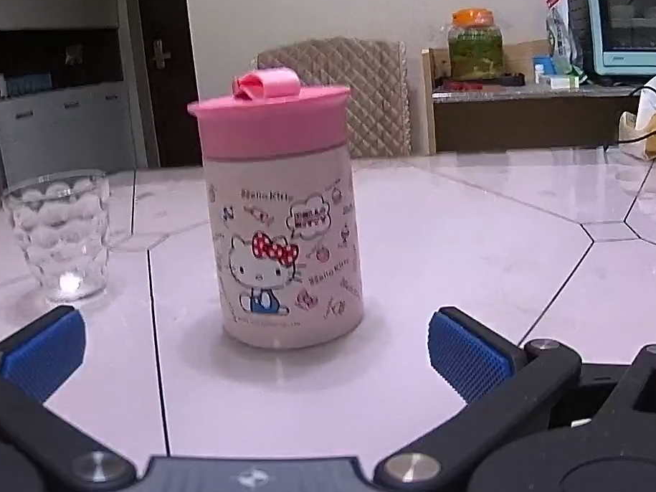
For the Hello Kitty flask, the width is 7.9 cm.
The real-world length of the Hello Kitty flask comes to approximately 15.0 cm.
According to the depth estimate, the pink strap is 27.3 cm from the camera.
